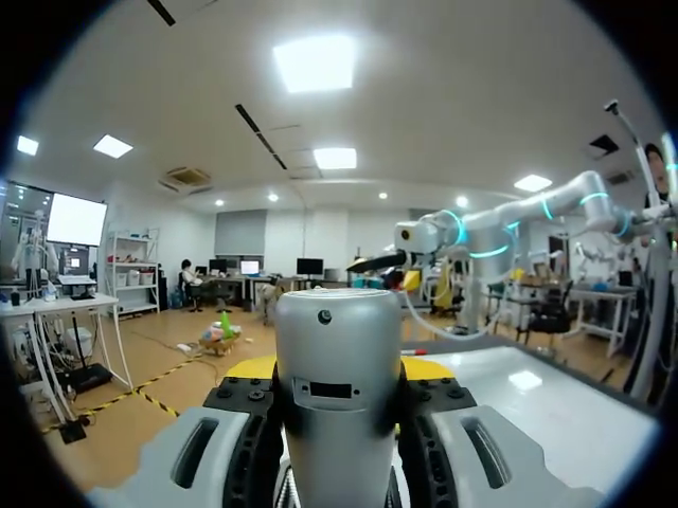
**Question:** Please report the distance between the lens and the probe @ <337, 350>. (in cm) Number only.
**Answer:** 7.0

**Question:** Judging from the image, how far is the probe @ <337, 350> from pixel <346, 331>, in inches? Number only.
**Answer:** 0.3

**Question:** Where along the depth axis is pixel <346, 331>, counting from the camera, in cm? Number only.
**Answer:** 7.1

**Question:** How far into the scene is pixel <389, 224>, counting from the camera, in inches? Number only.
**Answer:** 187.4

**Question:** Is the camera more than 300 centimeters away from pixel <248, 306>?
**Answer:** yes

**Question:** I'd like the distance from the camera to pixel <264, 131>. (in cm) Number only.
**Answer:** 226.2

